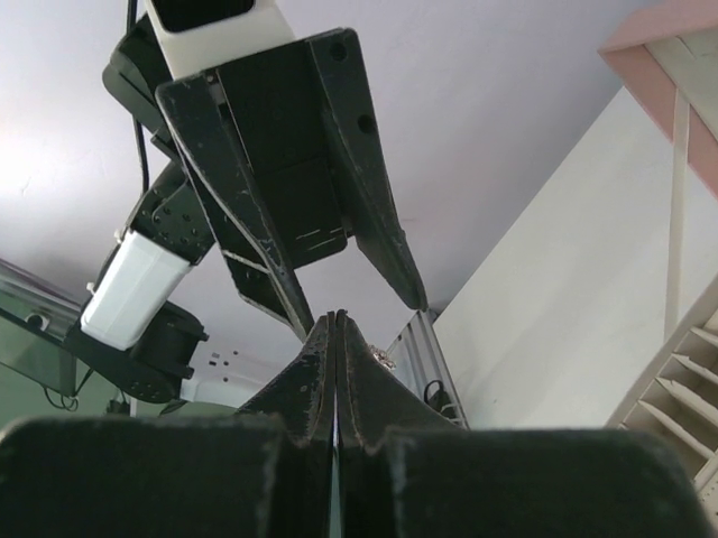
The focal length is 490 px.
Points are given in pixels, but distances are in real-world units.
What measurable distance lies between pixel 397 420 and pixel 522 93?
2.412ft

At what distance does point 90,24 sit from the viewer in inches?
24.42

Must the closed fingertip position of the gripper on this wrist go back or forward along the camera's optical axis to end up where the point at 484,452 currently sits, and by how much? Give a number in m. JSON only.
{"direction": "back", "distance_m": 0.117}

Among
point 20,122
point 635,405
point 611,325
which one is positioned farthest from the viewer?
point 20,122

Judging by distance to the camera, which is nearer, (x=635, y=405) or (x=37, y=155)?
(x=635, y=405)

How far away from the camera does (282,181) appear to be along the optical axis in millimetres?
222

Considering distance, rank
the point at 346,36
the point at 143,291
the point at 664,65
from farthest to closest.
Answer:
1. the point at 143,291
2. the point at 664,65
3. the point at 346,36

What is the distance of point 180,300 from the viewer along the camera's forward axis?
82.0cm

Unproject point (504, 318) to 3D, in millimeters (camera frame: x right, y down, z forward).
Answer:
(192, 66, 650)

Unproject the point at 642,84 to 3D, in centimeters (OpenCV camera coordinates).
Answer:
(16.1, -10.5, 27.8)

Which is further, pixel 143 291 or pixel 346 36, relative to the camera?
pixel 143 291

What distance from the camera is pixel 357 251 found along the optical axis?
81.5 centimetres

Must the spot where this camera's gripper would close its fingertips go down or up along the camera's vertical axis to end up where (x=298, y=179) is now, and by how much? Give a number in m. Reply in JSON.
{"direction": "up", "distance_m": 0.058}

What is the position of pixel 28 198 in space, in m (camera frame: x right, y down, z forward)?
(-0.515, -0.110, 0.730)

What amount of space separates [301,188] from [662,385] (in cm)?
28.0

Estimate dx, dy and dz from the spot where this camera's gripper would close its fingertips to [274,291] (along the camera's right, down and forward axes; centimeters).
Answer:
(-3.1, -0.7, 6.7)

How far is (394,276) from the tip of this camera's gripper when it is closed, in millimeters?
47

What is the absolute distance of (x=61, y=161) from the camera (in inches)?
27.78

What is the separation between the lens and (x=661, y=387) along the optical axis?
0.332 m

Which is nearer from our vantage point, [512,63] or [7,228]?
[512,63]

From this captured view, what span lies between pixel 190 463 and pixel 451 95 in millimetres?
743

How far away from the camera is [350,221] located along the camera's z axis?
235mm

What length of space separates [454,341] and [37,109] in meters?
0.692

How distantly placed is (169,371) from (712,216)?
1.776 feet

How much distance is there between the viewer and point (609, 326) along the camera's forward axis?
49.3 cm

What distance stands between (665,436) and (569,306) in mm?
248

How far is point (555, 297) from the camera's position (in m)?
0.581
